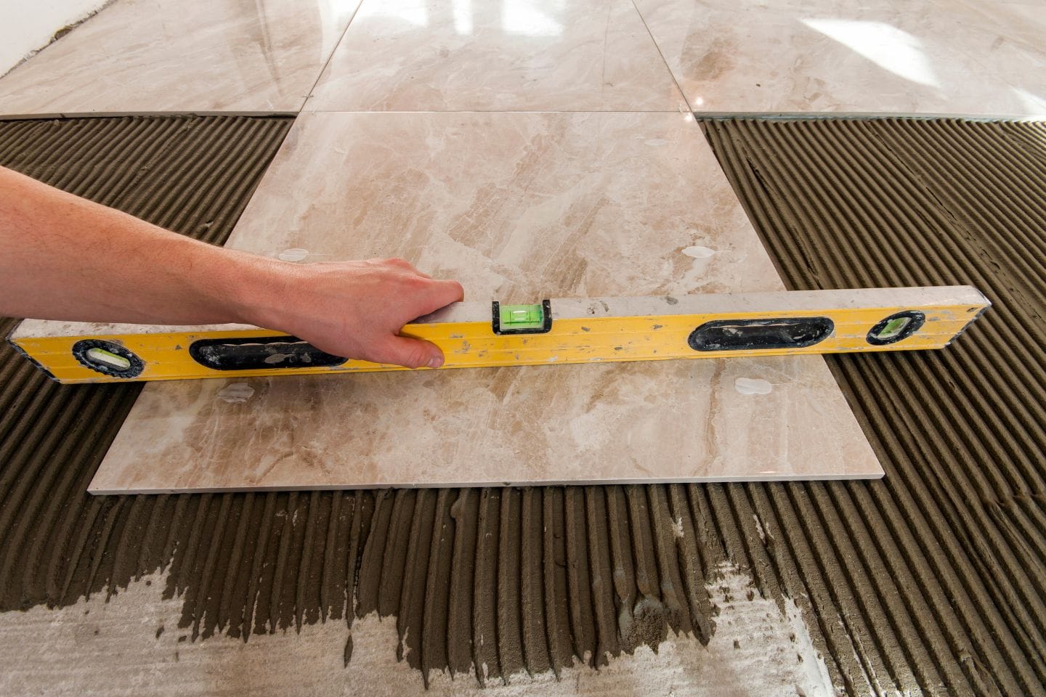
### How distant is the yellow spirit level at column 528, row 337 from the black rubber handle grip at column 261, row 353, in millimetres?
215 millimetres

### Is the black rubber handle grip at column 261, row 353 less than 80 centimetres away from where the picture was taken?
yes

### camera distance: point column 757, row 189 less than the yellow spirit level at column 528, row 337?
no

